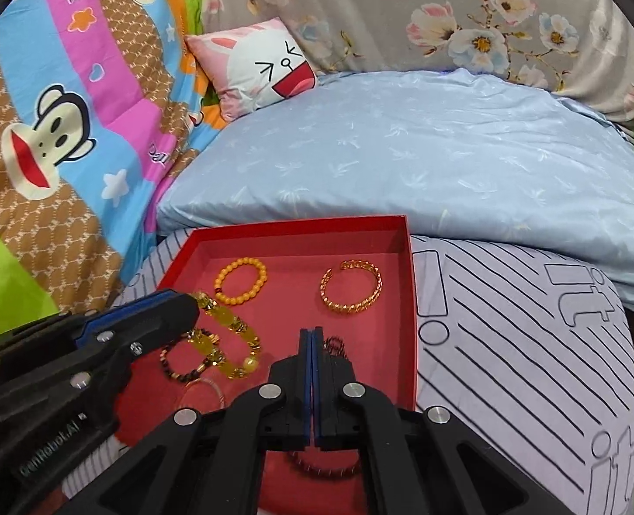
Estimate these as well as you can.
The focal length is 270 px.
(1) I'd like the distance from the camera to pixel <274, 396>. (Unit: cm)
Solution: Seen from the camera, pixel <274, 396> lies at a depth of 7.2 cm.
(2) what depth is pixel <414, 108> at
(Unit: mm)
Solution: The distance from the camera to pixel <414, 108> is 497 mm.
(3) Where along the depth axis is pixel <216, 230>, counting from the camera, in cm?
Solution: Pixel <216, 230> lies at roughly 29.3 cm from the camera.
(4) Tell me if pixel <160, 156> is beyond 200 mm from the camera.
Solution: Yes
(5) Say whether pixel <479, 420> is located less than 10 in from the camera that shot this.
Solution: Yes
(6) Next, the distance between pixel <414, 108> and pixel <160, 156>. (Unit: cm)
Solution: A string stretched from pixel <414, 108> to pixel <160, 156> would measure 53.1 cm.
